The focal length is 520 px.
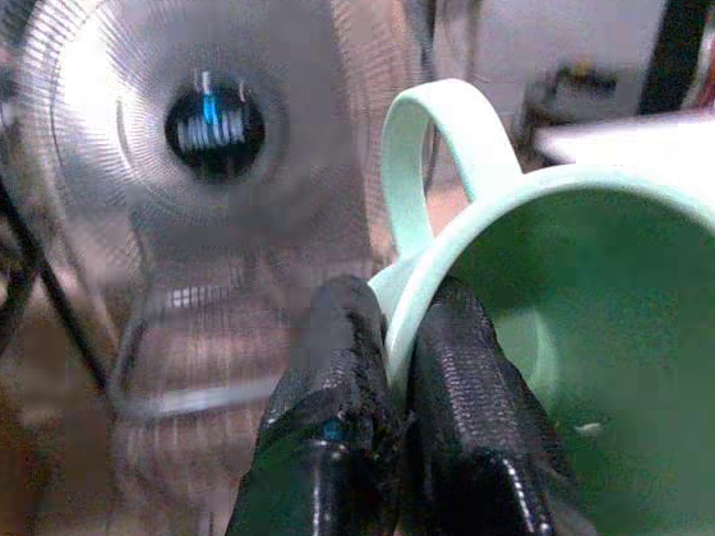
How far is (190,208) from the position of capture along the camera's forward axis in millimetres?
532

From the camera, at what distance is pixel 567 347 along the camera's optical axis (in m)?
0.130

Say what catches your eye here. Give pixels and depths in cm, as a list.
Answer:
- mug [582,342]: 12.5 cm

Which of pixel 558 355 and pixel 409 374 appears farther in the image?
pixel 558 355

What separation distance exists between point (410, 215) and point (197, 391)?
0.493m

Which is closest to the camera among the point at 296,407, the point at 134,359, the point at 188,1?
the point at 296,407

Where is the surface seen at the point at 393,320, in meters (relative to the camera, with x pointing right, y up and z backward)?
(0.005, -0.008, -0.074)

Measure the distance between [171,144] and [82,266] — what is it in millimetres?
178

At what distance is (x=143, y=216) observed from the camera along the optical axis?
0.532 metres

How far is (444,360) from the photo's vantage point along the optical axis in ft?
0.218

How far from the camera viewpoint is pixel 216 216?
21.29 inches

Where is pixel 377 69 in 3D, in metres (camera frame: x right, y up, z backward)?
(0.019, 0.195, -0.503)

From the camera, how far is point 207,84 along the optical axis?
47.8 centimetres

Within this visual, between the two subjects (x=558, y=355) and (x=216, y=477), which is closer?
(x=558, y=355)

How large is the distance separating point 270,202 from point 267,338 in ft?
0.574

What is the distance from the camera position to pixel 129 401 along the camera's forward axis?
22.11 inches

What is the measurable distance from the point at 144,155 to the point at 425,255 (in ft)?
1.616

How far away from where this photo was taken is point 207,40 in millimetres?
467
